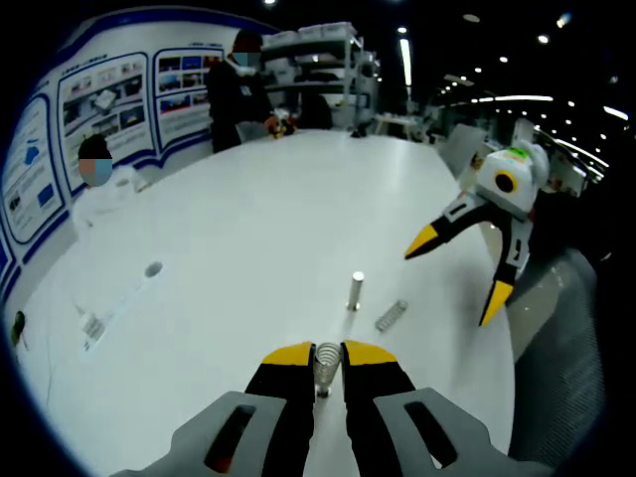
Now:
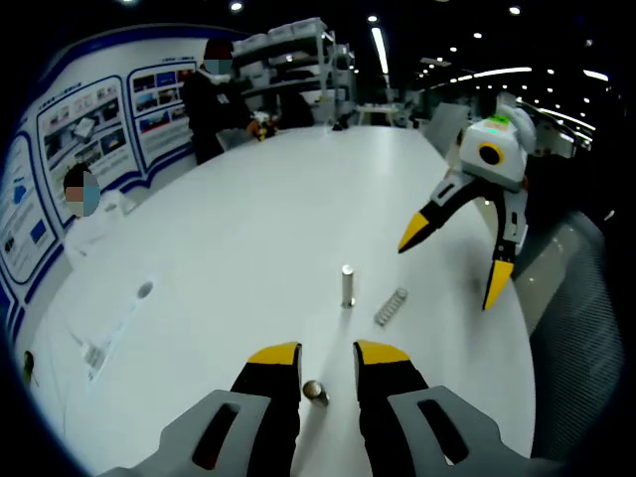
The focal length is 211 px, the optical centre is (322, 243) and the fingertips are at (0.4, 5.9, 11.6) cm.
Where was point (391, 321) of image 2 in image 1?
[391, 329]
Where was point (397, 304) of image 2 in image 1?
[398, 314]
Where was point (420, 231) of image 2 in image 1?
[429, 241]
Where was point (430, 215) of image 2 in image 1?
[440, 228]
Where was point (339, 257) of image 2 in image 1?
[347, 263]
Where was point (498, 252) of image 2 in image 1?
[499, 274]
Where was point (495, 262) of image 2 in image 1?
[496, 283]
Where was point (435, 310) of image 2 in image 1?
[432, 324]
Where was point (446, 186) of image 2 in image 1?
[459, 205]
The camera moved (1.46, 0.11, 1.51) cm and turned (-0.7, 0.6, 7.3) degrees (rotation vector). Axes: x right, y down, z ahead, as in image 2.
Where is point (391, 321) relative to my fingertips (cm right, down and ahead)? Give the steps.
Same point in image 1: (391, 329)
Lens distortion: small
Without the rotation = (391, 329) rotated by (0.7, -0.6, -7.3) degrees = (398, 316)
Disparity in x = 398 - 391 = 7 px, too small to triangulate
Estimated depth ~ 21.8 cm
Right of the camera ~ 7.8 cm
Down from the camera ~ 8.9 cm
From the fingertips = (right, down, depth) - fingertips = (7.8, 8.9, 21.8) - (0.4, 5.9, 11.6) = (7.4, 3.0, 10.2) cm
If I closed now, would that point be between the fingertips? no
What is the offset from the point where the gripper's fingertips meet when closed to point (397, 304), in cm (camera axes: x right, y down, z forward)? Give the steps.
Same point in image 1: (398, 314)
Lens distortion: small
Without the rotation = (398, 314) rotated by (0.7, -0.6, -7.3) degrees = (403, 301)
Disparity in x = 403 - 397 = 6 px, too small to triangulate
Estimated depth ~ 23.1 cm
Right of the camera ~ 8.9 cm
Down from the camera ~ 7.3 cm
From the fingertips = (right, down, depth) - fingertips = (8.9, 7.3, 23.1) - (0.4, 5.9, 11.6) = (8.5, 1.4, 11.5) cm
If I closed now, would that point be between the fingertips? no
